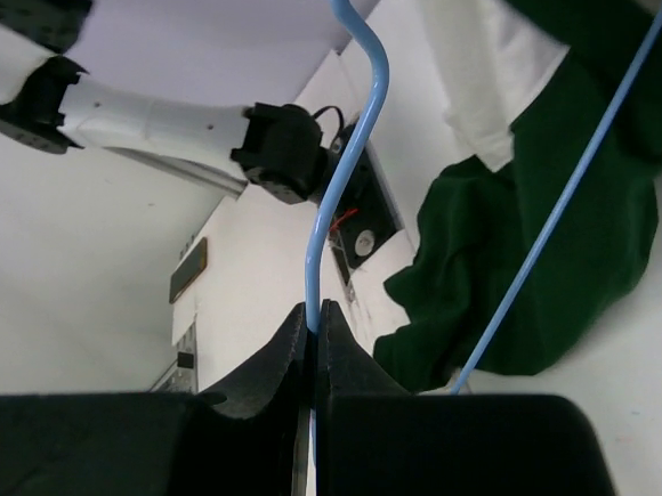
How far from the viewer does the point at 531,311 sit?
0.304 m

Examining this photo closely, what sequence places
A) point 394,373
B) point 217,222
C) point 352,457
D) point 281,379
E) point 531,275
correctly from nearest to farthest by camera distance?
1. point 352,457
2. point 281,379
3. point 531,275
4. point 394,373
5. point 217,222

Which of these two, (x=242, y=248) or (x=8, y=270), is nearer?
(x=242, y=248)

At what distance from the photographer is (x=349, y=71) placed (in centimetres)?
64.7

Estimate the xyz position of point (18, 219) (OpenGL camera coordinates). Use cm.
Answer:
(-65.2, 5.9, -93.7)

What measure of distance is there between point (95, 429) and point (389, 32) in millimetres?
637

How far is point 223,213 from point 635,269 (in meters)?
0.777

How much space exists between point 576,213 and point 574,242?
0.017m

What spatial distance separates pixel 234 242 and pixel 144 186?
267mm

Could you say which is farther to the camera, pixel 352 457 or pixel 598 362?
pixel 598 362

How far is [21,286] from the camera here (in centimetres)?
108.5

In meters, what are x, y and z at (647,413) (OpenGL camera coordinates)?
(0.175, -0.091, -0.244)

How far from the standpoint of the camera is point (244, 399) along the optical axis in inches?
2.84

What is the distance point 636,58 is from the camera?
22.7cm

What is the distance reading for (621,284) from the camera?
25.6 centimetres

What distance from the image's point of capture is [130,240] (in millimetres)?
1048

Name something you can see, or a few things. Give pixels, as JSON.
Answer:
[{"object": "hanger", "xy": [353, 159]}]

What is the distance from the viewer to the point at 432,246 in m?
0.369
